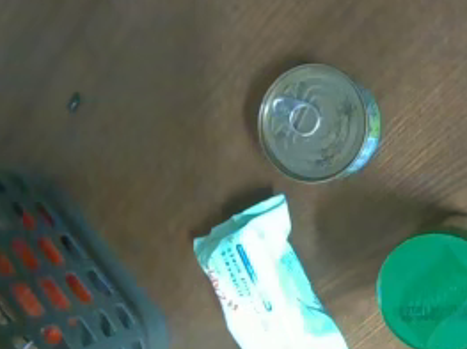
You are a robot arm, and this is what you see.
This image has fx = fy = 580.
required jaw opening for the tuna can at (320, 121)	7.8 cm
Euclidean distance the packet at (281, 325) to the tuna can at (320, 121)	13.6 cm
